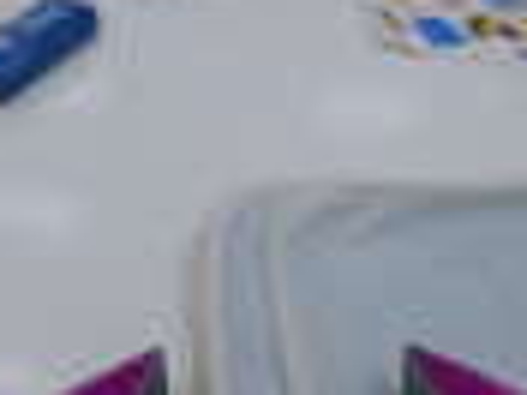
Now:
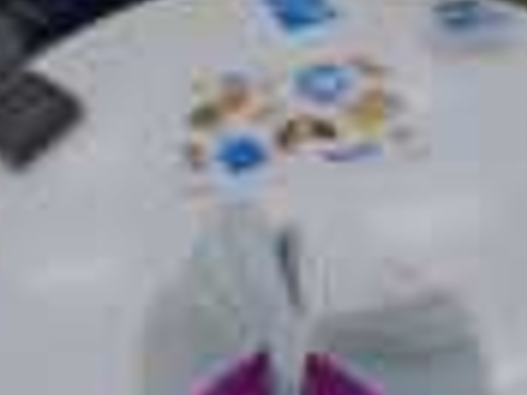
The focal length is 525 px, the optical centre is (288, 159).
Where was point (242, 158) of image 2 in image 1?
[438, 34]
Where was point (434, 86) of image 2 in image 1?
out of view
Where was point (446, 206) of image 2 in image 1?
out of view
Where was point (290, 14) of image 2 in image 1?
out of view
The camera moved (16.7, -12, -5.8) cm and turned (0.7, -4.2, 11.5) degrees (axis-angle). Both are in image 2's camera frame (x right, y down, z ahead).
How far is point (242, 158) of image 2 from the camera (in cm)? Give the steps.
Match in image 1: (438, 34)
Lens distortion: too large to triangulate
Depth ≈ 45.2 cm
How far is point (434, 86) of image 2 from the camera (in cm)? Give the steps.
Match in image 1: out of view, so can't triangulate
Depth ≈ 49.9 cm
